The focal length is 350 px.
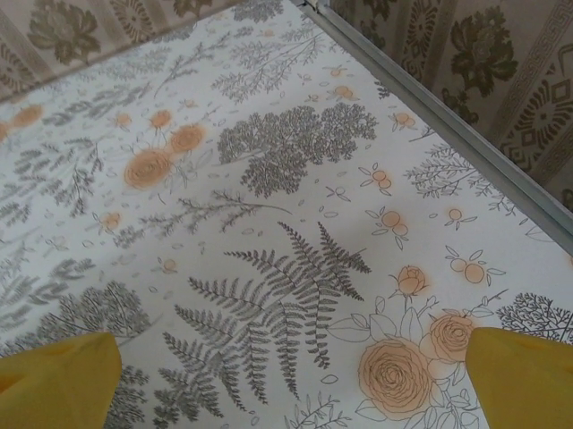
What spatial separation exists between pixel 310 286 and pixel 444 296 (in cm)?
8.2

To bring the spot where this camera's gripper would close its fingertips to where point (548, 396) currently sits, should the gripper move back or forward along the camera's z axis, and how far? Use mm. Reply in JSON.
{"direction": "back", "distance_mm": 27}

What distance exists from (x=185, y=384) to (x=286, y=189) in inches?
5.73

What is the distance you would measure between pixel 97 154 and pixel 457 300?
0.303 m

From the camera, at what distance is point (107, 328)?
0.225 m

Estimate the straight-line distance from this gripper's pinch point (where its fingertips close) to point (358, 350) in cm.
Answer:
12.2

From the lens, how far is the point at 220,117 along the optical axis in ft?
1.011

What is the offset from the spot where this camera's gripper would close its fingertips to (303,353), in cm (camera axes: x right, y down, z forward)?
(0.7, 4.6, 11.1)

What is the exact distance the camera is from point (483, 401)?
0.087 metres

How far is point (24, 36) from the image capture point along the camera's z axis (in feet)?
1.143

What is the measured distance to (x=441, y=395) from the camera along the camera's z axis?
18.5cm

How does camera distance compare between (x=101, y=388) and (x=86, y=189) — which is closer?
(x=101, y=388)

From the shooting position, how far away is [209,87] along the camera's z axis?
1.084ft

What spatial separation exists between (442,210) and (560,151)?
10.2 centimetres

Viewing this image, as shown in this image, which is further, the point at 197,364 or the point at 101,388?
the point at 197,364

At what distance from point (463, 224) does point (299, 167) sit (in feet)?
0.404

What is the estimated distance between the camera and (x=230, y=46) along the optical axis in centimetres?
35.8

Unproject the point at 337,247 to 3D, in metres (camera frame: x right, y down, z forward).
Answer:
(0.032, 0.022, 0.235)

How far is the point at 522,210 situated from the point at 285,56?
0.806 ft

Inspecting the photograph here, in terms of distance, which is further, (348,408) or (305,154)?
(305,154)

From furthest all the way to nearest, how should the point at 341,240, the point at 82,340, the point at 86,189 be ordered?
the point at 86,189
the point at 341,240
the point at 82,340

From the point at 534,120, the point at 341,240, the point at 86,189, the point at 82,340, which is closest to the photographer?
the point at 82,340

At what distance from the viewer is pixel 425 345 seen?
0.198 metres

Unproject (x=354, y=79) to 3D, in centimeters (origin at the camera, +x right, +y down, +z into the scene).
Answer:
(5.9, -12.1, 31.3)

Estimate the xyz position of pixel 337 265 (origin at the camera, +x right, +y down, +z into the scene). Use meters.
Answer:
(0.031, 0.034, 0.228)

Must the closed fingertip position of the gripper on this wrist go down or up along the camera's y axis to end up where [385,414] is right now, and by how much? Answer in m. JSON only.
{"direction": "down", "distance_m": 0.071}

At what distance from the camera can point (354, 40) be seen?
1.170 ft
